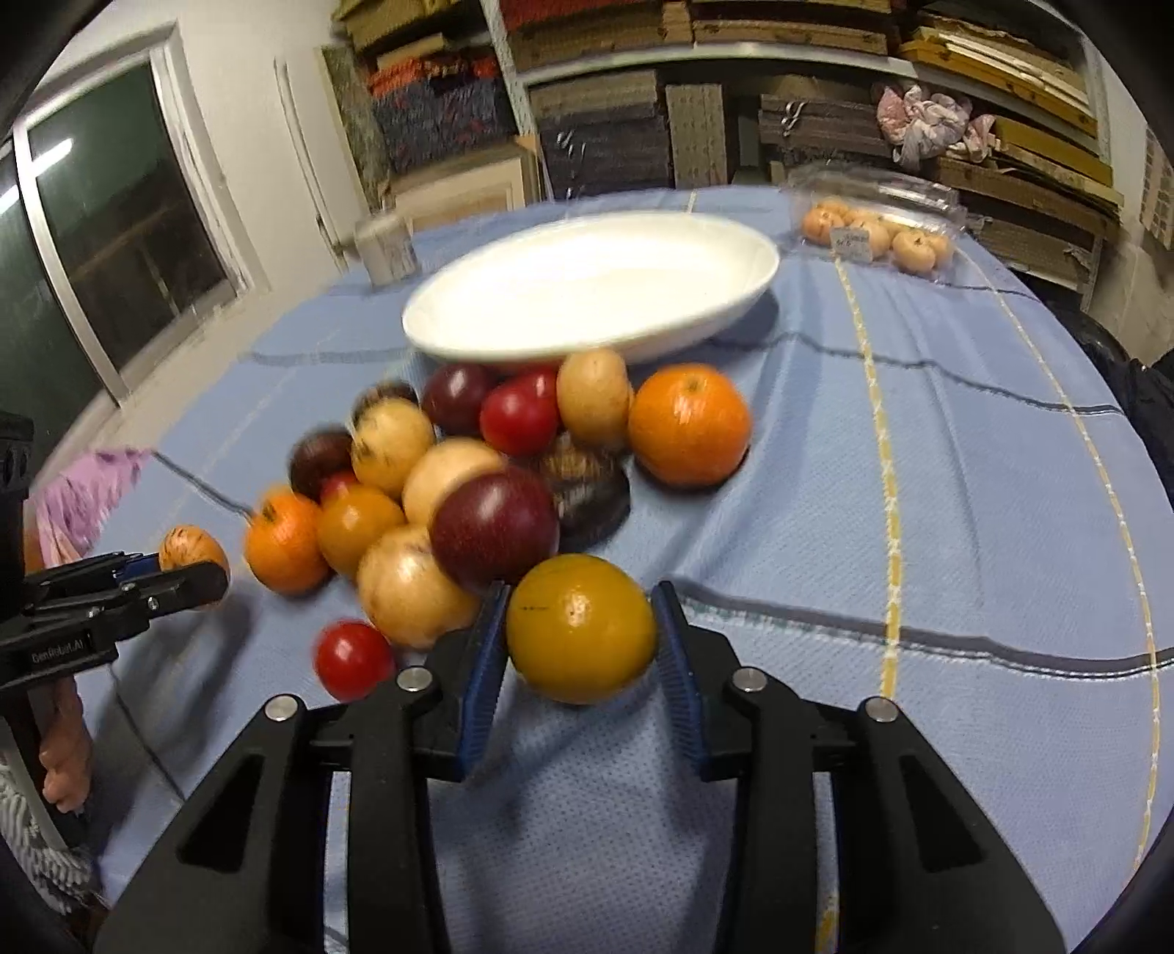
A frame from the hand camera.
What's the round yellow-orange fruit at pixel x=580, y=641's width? 3.6 cm.
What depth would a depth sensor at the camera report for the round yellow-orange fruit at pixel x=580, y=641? 9.6 cm.
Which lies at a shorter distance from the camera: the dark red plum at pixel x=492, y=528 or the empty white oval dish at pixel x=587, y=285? The dark red plum.
